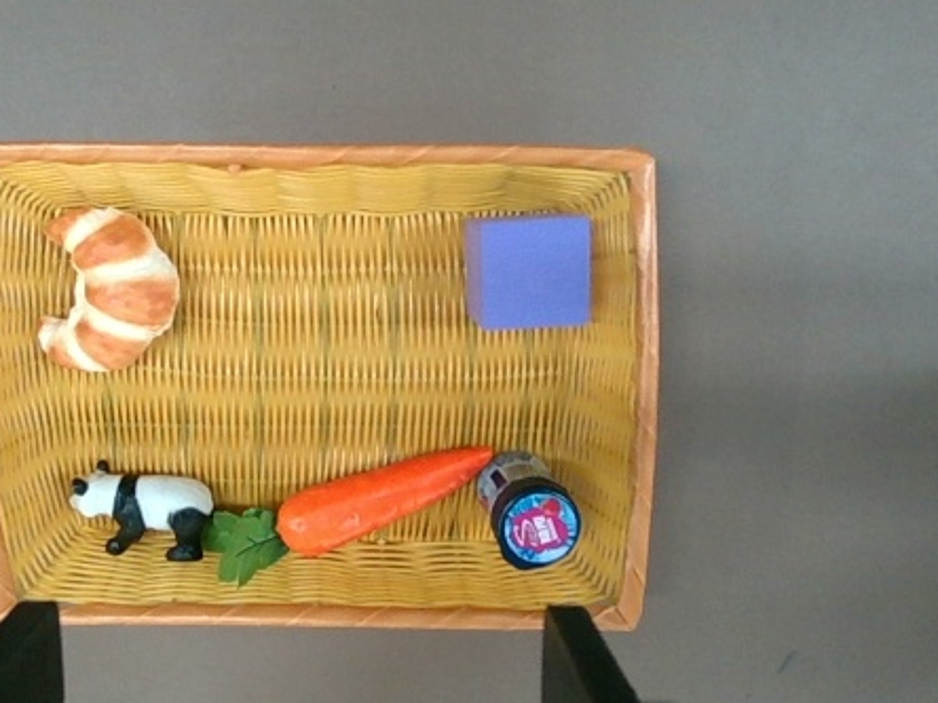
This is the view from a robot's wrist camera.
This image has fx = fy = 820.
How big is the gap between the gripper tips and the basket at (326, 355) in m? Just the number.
0.364
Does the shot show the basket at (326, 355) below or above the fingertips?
above
